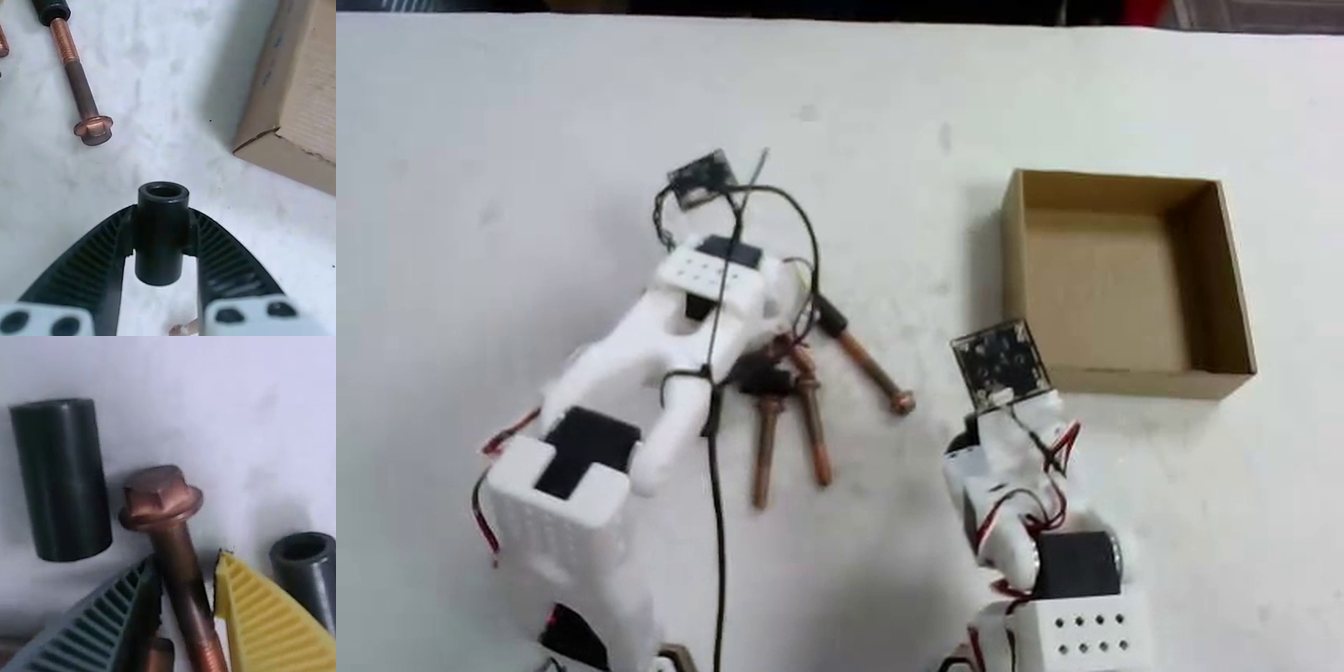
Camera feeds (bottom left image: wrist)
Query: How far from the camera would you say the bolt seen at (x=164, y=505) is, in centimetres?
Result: Approximately 10.7 cm.
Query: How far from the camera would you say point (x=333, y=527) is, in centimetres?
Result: Approximately 13.4 cm.
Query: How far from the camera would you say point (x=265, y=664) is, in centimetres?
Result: Approximately 9.0 cm.
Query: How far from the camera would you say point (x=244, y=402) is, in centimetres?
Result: Approximately 12.2 cm.
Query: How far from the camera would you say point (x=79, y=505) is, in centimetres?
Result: Approximately 10.6 cm.
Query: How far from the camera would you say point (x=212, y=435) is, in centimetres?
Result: Approximately 12.2 cm.
